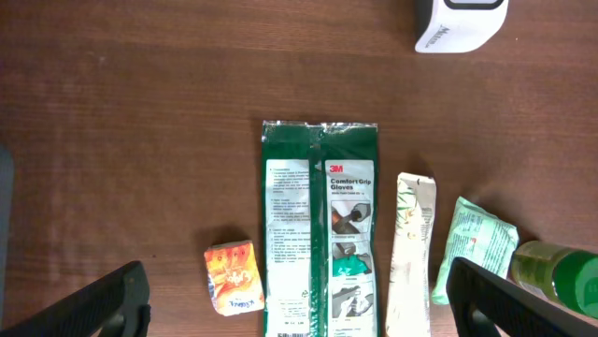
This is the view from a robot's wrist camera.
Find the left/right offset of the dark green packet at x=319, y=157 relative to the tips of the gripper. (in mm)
Roughly 23 mm right.
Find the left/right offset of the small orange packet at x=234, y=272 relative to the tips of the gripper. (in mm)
Roughly 71 mm left.
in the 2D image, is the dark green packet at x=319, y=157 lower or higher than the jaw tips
In the 2D image, the dark green packet at x=319, y=157 appears higher than the jaw tips.
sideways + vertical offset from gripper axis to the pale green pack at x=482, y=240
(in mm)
It's 214 mm right and 157 mm down.
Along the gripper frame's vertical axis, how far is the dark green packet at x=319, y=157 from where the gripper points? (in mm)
The gripper should go 76 mm down.
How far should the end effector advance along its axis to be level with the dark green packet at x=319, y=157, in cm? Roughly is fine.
Approximately 26 cm.
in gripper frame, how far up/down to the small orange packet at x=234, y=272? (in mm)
Shift 172 mm down.
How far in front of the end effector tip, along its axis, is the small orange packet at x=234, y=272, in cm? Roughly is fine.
Still 17 cm.
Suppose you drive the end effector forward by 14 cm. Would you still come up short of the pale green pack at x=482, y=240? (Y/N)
Y
